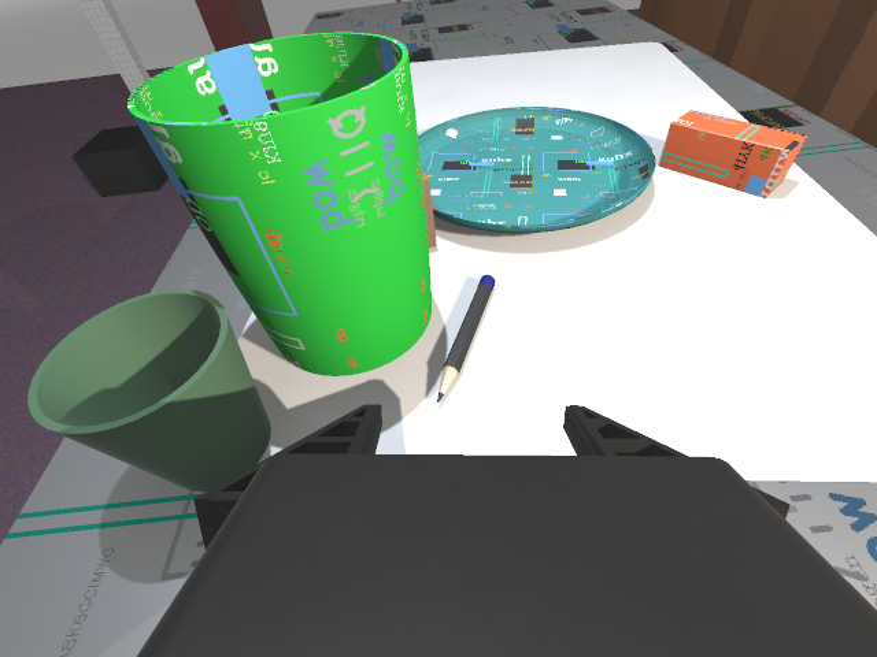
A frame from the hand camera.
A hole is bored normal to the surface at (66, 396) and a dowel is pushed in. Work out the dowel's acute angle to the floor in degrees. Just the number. 9
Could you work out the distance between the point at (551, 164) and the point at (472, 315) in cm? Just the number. 21.5
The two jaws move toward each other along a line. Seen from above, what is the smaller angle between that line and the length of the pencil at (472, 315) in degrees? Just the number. 71
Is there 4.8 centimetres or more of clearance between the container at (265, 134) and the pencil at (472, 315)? No
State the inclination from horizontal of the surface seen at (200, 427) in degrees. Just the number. 82
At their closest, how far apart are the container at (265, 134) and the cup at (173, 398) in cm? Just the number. 1.7
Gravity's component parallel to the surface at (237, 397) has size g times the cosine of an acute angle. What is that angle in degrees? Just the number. 8
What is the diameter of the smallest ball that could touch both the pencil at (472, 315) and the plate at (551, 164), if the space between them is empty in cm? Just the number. 4.2
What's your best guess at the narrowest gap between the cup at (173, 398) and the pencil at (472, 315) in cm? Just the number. 9.1
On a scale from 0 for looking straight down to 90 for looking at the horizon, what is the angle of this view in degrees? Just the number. 43
